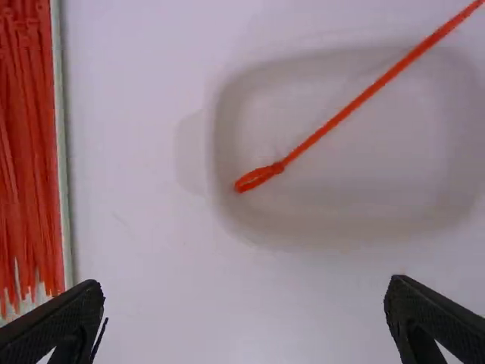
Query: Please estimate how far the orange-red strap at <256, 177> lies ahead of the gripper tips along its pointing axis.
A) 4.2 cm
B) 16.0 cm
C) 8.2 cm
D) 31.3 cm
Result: B
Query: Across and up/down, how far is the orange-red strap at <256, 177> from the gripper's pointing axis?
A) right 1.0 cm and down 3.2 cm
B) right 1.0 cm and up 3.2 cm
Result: A
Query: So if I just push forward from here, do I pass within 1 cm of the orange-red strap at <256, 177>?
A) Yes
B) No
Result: B
